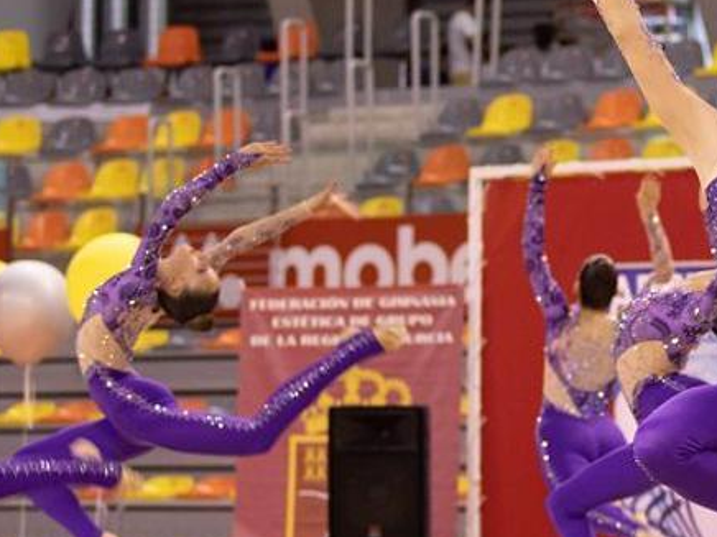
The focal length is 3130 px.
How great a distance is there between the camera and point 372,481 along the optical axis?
1325cm

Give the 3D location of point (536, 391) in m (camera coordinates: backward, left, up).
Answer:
(-14.53, -0.83, -0.57)

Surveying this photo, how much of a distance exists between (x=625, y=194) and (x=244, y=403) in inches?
85.3

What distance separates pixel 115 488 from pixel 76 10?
51.9 feet

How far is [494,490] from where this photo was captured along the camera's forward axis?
1460 cm

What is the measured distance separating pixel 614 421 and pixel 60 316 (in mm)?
3135

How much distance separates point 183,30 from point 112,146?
2.94 metres

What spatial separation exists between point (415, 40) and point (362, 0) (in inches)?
226

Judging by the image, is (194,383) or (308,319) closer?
(308,319)

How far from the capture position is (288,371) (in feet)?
48.8

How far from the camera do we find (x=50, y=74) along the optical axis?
2393 cm

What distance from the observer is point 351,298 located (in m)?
14.7

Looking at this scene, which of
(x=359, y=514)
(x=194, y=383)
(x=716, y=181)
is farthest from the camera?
(x=194, y=383)

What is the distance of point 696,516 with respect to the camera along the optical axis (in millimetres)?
13221

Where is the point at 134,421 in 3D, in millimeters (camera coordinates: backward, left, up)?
(-13442, 959, -655)

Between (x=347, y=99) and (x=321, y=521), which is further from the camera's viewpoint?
(x=347, y=99)

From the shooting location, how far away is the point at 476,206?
572 inches

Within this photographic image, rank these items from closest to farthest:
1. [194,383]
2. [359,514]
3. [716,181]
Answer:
[716,181]
[359,514]
[194,383]

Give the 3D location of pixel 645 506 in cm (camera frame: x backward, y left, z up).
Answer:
(-1334, -123, -102)

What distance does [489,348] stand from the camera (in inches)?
578

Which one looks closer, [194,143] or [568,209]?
[568,209]

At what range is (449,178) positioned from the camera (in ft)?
65.0

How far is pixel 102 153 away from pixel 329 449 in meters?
9.25
